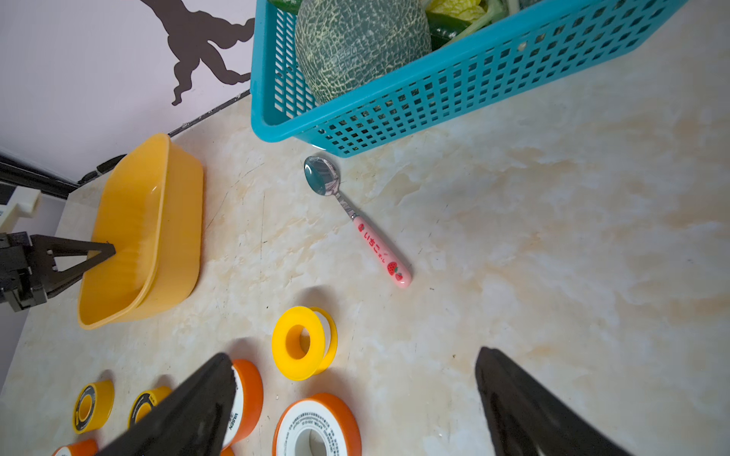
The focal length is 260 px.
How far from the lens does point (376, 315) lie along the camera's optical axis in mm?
238

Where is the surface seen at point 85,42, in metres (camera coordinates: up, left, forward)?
(0.259, 0.423, 0.397)

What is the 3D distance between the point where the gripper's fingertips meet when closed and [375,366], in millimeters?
148

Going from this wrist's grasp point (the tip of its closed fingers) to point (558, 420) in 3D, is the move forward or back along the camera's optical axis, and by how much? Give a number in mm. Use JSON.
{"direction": "back", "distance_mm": 32}

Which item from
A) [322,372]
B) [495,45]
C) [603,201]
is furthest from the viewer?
[322,372]

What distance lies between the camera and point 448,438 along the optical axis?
0.19m

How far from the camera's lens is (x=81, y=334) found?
433mm

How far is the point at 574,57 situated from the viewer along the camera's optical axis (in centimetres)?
19.9

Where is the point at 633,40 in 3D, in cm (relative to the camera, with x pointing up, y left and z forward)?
(12.8, -21.3, 19.5)

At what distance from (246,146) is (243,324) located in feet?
0.81

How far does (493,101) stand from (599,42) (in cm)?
7.5

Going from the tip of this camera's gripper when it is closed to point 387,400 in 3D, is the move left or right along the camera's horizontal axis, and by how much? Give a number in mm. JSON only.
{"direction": "right", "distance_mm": 25}

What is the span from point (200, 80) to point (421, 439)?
0.58 metres

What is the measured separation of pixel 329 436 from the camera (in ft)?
0.66

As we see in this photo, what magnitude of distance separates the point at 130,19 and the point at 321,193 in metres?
0.40

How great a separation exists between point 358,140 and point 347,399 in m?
0.23

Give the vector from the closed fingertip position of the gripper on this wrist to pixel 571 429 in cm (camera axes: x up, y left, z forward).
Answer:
(0.5, -5.0, -3.5)

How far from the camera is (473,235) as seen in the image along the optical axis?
224 millimetres

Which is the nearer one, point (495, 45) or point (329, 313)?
point (495, 45)

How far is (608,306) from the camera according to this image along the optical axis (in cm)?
17.4

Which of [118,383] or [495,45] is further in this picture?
[118,383]

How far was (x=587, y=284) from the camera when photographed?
18.2 centimetres

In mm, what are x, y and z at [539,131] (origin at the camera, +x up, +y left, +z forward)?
(74, -162, 226)

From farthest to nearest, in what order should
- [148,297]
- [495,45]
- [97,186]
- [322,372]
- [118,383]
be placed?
[97,186]
[118,383]
[148,297]
[322,372]
[495,45]

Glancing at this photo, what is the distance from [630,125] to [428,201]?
161mm

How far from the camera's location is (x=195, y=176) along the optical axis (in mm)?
391

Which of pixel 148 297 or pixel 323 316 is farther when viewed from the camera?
pixel 148 297
